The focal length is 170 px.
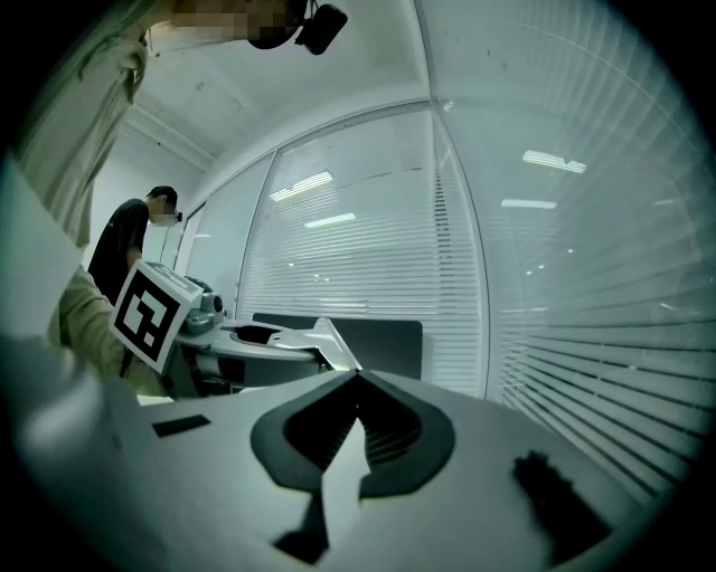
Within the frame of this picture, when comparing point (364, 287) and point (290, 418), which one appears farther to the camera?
point (364, 287)

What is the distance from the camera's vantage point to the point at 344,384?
0.085m

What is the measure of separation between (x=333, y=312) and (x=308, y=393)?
21.86 inches

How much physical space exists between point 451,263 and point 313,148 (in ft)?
3.069

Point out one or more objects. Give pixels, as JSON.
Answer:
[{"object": "person", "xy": [129, 240]}]

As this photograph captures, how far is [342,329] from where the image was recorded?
568 millimetres

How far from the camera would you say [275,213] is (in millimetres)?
797

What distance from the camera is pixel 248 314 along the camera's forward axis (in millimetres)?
787

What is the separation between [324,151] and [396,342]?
964 mm

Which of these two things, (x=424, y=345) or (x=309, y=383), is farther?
(x=424, y=345)

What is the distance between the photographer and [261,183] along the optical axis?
0.870 meters

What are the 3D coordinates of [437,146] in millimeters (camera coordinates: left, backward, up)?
(-328, -553, 576)

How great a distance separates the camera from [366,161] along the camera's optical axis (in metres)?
0.651

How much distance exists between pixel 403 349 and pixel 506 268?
15.82 inches

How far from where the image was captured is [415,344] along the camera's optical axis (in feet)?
1.570

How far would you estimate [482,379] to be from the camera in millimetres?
411

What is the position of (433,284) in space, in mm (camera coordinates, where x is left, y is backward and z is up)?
(-236, -514, 0)

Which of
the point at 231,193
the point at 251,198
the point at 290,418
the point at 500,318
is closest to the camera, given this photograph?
the point at 290,418
